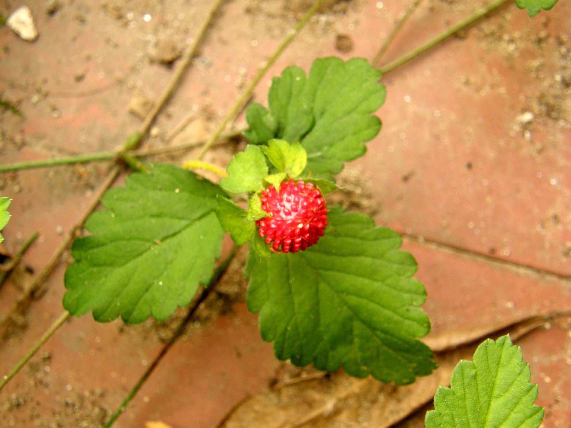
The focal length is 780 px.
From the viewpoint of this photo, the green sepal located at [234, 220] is 11.1 centimetres away.
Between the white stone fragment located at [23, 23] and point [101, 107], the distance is 2.3 centimetres.
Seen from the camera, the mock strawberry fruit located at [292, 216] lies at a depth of 10.5 centimetres.
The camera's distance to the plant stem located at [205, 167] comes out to 12.8 centimetres.
